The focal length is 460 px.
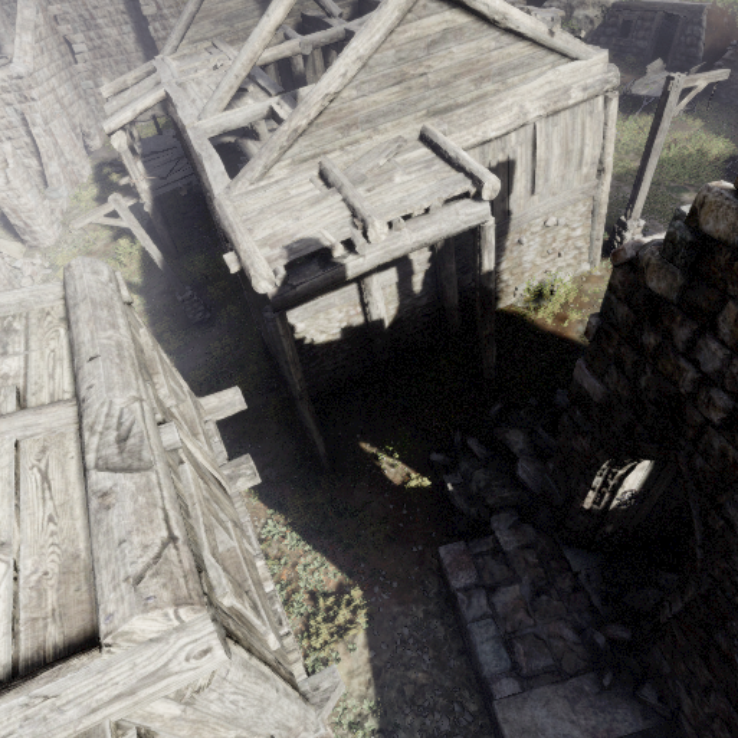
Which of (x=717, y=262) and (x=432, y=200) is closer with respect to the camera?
(x=717, y=262)

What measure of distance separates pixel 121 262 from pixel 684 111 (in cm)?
2472

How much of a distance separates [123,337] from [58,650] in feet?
8.59

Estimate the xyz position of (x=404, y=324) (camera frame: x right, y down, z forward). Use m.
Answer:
(0.96, -1.20, 12.69)

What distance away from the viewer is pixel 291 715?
3.69 m

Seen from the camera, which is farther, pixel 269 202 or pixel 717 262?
pixel 269 202

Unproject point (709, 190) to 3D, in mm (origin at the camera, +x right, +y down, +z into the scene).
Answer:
(3015, -1575, 4264)

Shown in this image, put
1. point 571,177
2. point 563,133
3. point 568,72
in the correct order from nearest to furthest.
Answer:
point 568,72 → point 563,133 → point 571,177

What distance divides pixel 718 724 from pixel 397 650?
16.5 ft

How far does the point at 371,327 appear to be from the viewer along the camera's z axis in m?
12.0

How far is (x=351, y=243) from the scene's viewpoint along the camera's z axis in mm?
8324

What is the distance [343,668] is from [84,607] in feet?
25.4

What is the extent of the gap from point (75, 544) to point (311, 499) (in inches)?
329

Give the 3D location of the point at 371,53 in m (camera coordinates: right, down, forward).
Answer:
(0.03, -5.56, 8.36)

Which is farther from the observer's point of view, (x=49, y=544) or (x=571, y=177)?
(x=571, y=177)

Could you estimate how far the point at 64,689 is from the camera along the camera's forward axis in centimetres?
218

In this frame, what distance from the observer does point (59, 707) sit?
2138mm

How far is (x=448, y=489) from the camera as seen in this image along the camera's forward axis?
10401 mm

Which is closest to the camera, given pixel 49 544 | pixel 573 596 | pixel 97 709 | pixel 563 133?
pixel 97 709

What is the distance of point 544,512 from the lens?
9.24m

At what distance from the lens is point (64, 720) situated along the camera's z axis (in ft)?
7.00

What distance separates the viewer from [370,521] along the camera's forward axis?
34.5ft

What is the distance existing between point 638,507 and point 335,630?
20.2 ft
